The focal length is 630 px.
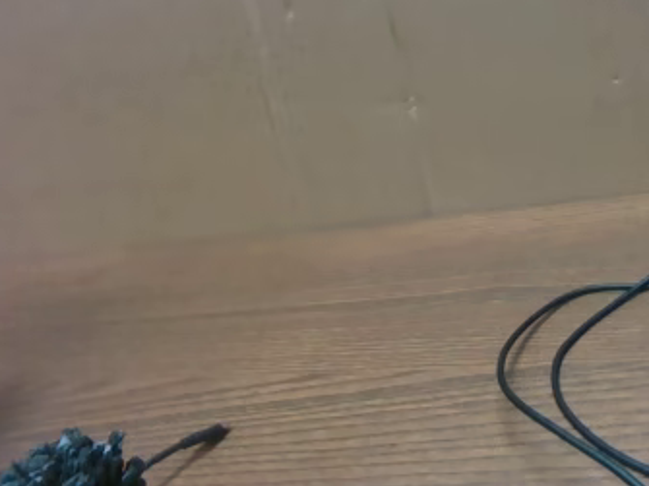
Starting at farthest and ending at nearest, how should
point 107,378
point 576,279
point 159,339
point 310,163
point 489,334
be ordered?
point 310,163 → point 159,339 → point 107,378 → point 576,279 → point 489,334

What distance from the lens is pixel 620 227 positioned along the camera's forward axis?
518 mm

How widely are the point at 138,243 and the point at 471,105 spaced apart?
438 millimetres

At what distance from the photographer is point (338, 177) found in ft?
2.188

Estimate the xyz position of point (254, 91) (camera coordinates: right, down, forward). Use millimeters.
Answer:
(-68, -154, 657)

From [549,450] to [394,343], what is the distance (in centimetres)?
15.6

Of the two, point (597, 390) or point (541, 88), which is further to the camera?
point (541, 88)

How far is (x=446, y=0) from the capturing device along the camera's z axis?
551 millimetres

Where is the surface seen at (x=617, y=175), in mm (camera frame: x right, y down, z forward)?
(278, -65, 562)

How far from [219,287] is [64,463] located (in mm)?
547

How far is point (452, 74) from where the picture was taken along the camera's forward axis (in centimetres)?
57.7

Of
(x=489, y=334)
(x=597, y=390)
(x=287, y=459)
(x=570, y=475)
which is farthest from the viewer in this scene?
(x=489, y=334)

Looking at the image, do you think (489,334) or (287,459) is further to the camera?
(489,334)

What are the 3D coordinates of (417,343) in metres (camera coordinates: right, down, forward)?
(0.068, 0.073, 0.450)

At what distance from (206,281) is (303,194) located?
13.6 centimetres

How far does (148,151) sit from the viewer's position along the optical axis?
0.736 metres

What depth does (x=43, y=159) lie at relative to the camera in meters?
0.792

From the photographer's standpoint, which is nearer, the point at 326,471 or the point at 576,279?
the point at 326,471

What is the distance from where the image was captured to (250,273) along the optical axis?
64.1cm

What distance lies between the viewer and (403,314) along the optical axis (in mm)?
491

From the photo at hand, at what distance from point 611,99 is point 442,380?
1.028ft

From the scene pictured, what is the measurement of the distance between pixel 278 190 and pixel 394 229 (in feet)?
0.454

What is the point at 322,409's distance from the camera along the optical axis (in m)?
0.415
